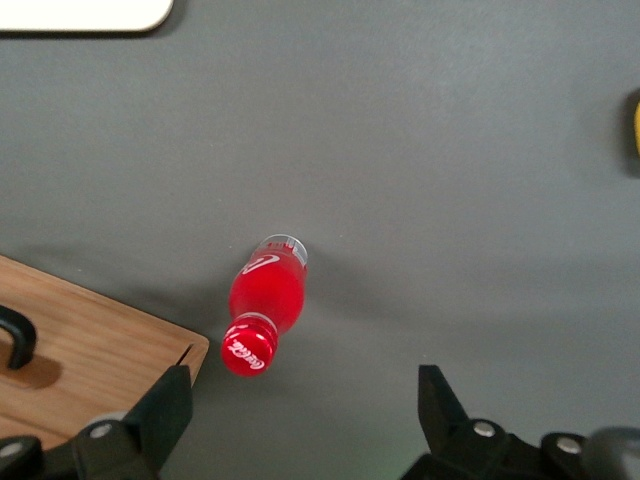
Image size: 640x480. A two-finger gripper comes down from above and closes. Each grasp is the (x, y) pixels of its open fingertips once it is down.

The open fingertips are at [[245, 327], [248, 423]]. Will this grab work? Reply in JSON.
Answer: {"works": false, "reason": "finger_hits_object"}

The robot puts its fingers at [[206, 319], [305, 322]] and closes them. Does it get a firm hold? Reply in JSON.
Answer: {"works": true}

